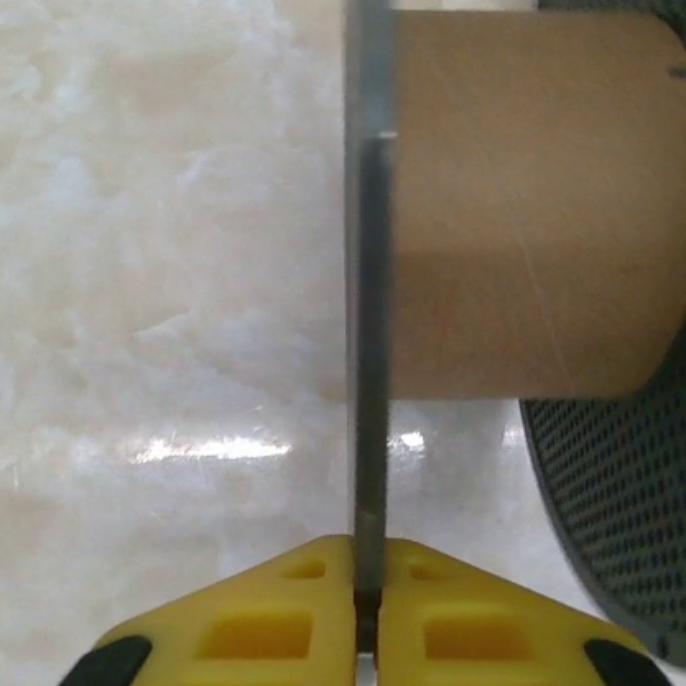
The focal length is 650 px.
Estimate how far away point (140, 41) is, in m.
0.26
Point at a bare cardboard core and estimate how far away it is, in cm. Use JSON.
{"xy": [538, 216], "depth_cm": 11.1}
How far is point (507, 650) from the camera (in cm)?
7.2
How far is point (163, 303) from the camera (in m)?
0.25
